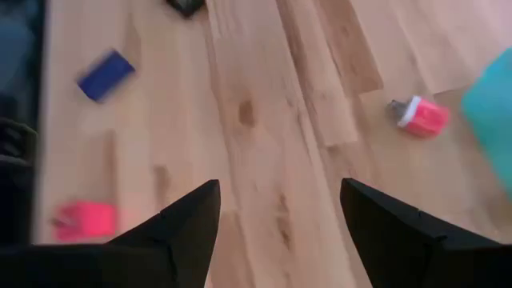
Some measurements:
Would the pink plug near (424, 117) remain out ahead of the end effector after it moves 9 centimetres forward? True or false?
True

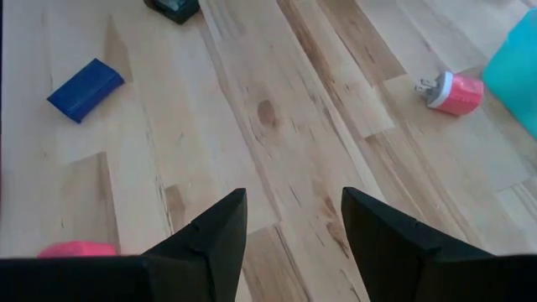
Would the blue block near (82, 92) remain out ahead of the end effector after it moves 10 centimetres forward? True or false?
True

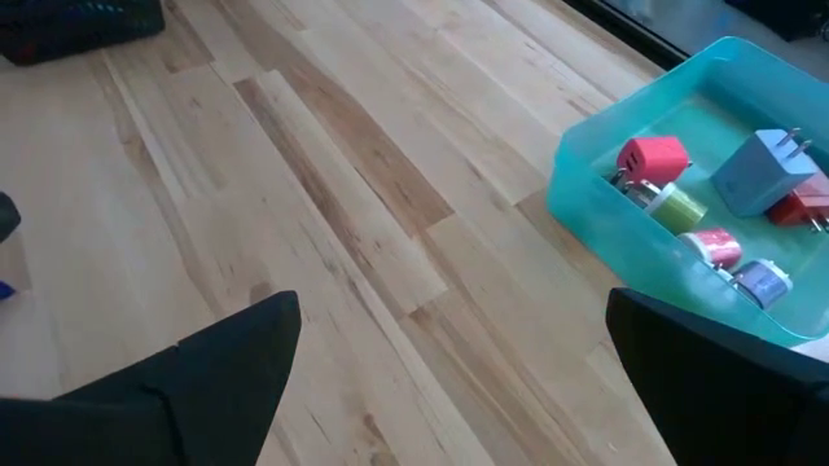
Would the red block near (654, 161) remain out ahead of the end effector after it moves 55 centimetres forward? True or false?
False

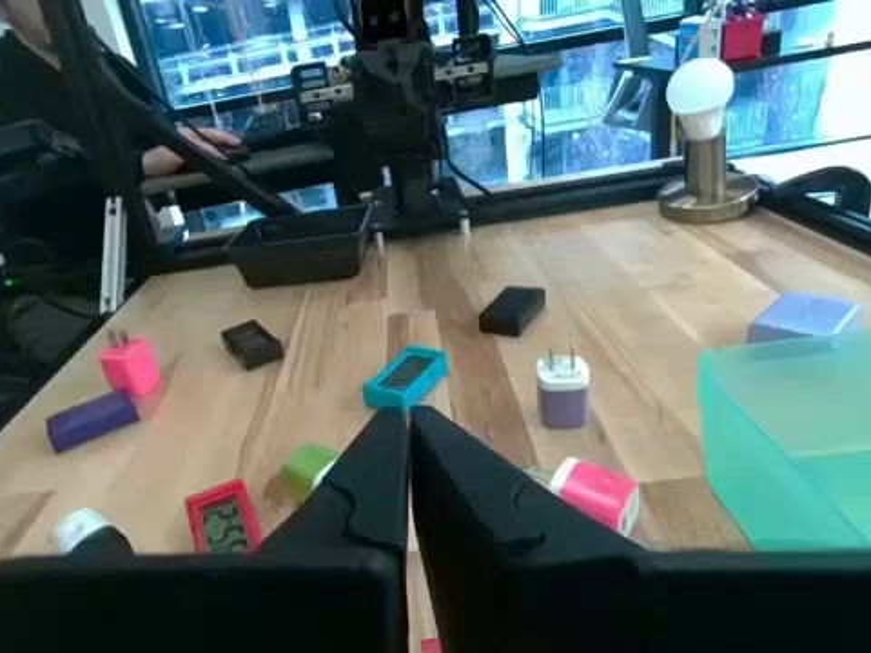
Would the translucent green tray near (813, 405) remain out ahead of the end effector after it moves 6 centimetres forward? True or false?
True

